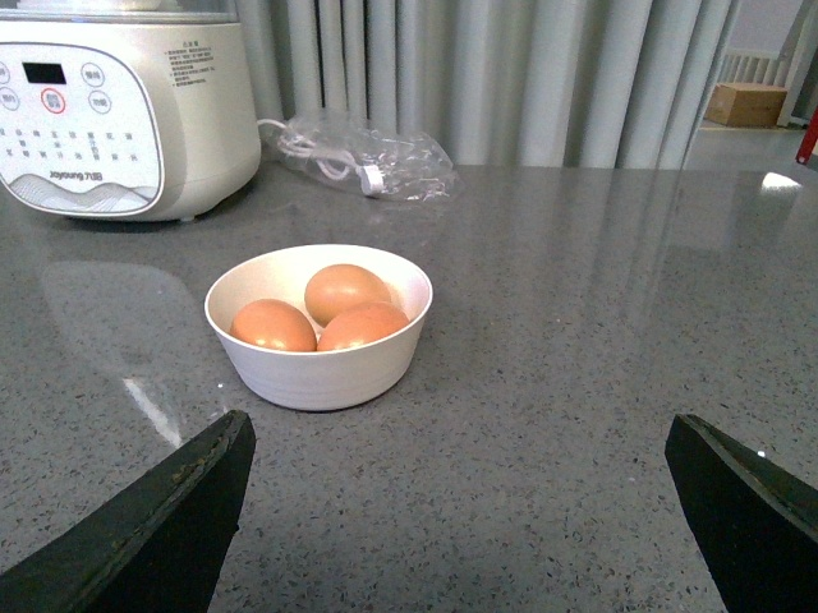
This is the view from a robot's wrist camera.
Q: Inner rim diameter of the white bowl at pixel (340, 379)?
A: around 4.4 inches
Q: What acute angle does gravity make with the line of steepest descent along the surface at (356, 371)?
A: around 15 deg
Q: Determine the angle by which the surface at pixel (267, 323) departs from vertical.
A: around 77 deg
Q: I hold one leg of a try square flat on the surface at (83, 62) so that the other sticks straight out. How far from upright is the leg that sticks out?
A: around 88 deg
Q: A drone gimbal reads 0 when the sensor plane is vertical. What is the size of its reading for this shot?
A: around 30 deg
